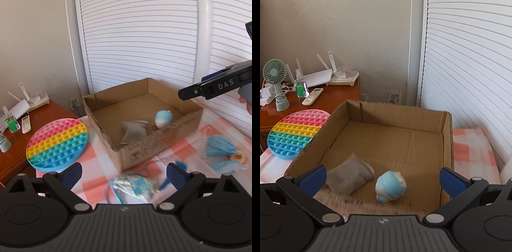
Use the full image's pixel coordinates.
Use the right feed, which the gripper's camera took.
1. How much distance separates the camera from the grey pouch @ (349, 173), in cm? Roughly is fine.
The grey pouch @ (349, 173) is at a depth of 29 centimeters.
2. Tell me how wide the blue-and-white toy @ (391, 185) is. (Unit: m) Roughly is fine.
Side to side, the width of the blue-and-white toy @ (391, 185) is about 0.05 meters.
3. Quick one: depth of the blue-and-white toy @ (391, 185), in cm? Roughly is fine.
In camera coordinates, the blue-and-white toy @ (391, 185) has a depth of 25 centimeters.
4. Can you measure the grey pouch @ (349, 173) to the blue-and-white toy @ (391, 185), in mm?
Going straight from the grey pouch @ (349, 173) to the blue-and-white toy @ (391, 185) covers 84 millimeters.
